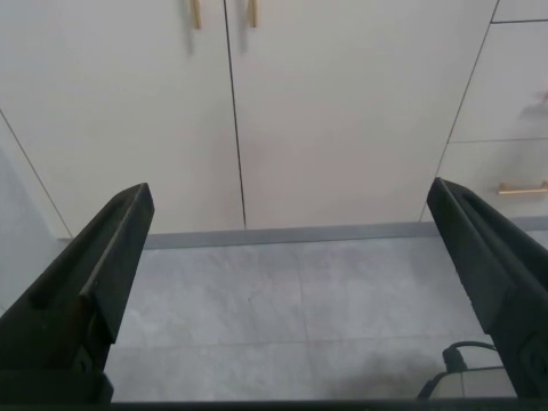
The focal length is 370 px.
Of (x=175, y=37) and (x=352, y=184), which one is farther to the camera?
(x=352, y=184)

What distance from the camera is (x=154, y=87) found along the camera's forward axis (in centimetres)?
62.2

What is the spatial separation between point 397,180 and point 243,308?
46.2 cm

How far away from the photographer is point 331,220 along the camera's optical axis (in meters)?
0.902

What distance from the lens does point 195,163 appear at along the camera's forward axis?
742 mm

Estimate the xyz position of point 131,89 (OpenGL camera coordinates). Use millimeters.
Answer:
(-240, 197, -621)

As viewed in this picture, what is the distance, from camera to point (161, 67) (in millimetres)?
600

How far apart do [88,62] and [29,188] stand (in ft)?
1.066

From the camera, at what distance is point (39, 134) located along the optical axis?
0.661 meters

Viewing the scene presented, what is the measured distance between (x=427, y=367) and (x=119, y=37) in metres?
0.857

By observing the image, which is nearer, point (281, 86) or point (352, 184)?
point (281, 86)

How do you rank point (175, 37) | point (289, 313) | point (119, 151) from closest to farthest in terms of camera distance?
point (175, 37) < point (119, 151) < point (289, 313)

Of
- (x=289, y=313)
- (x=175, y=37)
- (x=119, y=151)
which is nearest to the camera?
(x=175, y=37)

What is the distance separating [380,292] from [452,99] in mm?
470

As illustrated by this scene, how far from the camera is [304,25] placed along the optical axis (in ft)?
1.885

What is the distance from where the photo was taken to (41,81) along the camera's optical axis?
0.596 metres

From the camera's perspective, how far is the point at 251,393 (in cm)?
74.5

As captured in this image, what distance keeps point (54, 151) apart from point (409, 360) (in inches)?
33.10

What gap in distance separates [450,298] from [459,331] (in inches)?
3.26

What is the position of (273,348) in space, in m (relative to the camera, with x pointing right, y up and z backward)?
(0.000, -0.316, -0.812)

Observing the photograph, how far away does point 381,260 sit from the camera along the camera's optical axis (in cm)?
97.4

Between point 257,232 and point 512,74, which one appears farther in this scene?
point 257,232

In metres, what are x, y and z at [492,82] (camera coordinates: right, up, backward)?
(0.395, 0.222, -0.671)
